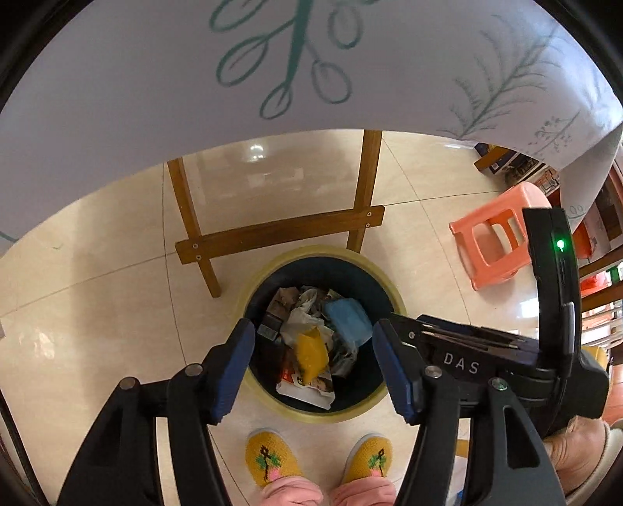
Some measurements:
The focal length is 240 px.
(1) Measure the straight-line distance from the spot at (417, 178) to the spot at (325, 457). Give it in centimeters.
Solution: 90.8
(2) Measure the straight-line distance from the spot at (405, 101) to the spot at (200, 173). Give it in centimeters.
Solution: 69.2
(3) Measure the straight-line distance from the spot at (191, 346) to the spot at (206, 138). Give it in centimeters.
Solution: 52.3
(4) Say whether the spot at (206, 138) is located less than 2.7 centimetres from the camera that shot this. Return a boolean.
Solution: false
